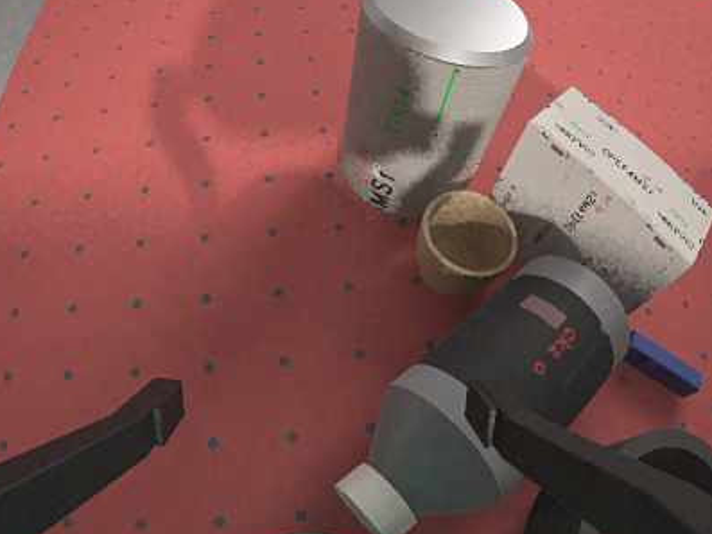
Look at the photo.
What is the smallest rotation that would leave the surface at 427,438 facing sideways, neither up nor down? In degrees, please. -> 50°.
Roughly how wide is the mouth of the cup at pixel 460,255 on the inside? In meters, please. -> 0.04m.
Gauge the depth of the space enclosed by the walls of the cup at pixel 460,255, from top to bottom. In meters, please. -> 0.03m.
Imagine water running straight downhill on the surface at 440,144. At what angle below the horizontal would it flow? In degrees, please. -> 90°.
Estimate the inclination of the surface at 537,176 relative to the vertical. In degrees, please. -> 0°.
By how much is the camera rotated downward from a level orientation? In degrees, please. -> 61°.
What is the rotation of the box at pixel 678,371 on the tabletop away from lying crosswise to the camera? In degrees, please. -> 30°.
